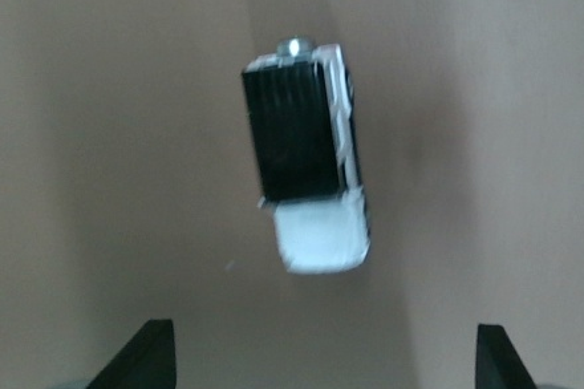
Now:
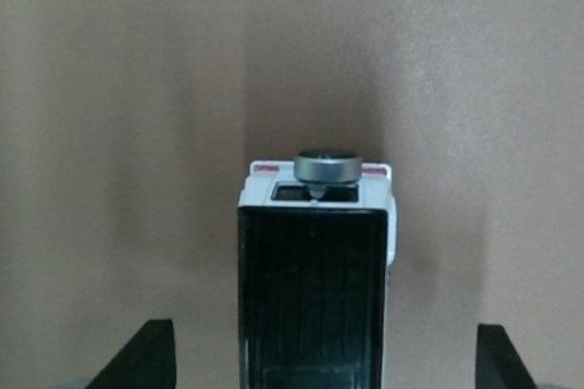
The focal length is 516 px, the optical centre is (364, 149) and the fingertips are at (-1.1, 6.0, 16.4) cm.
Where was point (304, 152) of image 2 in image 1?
[283, 40]
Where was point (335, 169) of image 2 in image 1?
[298, 44]
